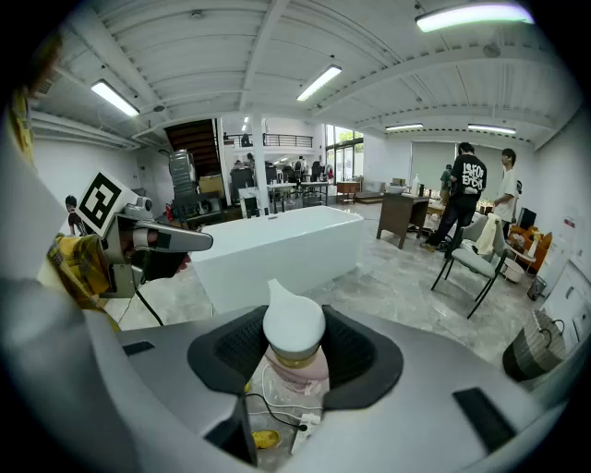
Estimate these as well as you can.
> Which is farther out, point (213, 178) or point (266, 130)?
Point (266, 130)
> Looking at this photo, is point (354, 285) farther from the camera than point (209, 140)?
Nope
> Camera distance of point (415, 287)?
1.07 metres
